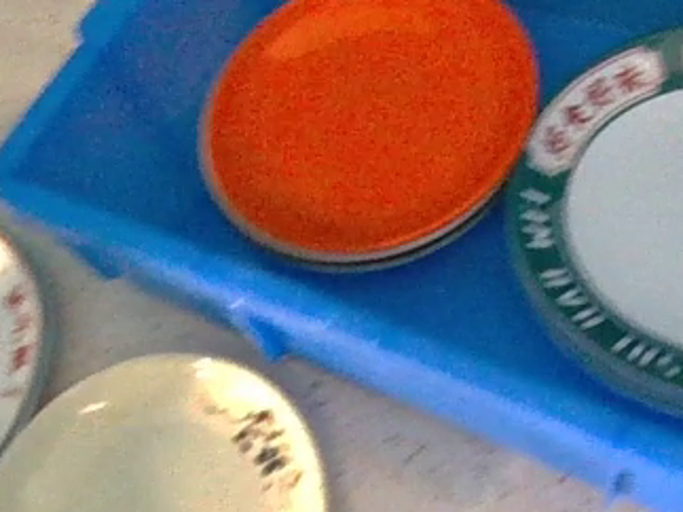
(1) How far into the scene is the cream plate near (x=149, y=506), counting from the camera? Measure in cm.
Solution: 34.7 centimetres.
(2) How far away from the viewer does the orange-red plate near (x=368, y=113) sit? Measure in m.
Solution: 0.397 metres.
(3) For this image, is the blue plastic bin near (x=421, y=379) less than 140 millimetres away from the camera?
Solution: No.
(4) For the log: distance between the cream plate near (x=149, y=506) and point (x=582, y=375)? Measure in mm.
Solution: 189 millimetres.
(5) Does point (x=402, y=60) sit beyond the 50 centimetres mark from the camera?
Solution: No.
